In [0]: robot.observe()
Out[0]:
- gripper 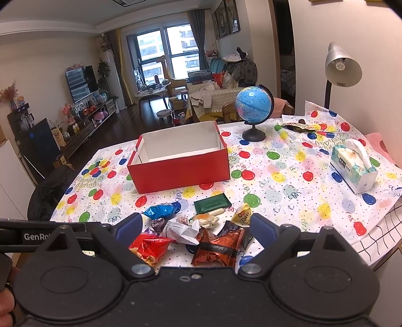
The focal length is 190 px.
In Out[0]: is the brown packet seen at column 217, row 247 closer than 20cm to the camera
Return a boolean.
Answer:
false
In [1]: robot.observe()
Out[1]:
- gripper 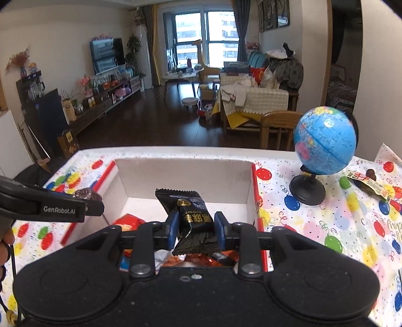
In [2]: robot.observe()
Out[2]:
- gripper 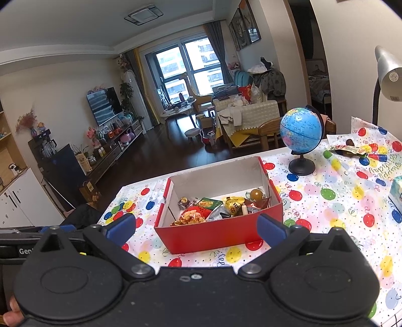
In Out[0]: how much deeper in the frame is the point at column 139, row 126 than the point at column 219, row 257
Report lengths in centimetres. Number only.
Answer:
287.1
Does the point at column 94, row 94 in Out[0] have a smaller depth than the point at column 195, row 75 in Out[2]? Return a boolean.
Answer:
true
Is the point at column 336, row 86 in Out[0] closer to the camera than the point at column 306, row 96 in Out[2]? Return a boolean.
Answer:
true
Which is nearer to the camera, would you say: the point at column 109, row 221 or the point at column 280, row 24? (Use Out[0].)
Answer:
point at column 109, row 221
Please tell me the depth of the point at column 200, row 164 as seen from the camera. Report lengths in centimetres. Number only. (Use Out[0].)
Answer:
49.0
